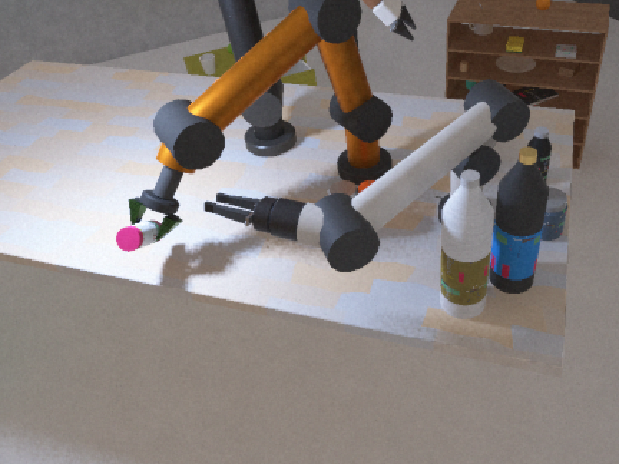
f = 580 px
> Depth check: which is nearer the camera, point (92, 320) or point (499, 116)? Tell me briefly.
The closer one is point (499, 116).
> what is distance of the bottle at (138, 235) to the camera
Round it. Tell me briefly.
Depth: 1.2 metres.
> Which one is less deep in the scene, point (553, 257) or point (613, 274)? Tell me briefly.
It looks like point (553, 257) is nearer.
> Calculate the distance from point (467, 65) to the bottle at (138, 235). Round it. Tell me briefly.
Estimated: 2.1 metres.
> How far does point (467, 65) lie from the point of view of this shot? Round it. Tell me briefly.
2.7 metres.
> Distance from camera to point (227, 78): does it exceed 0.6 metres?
yes
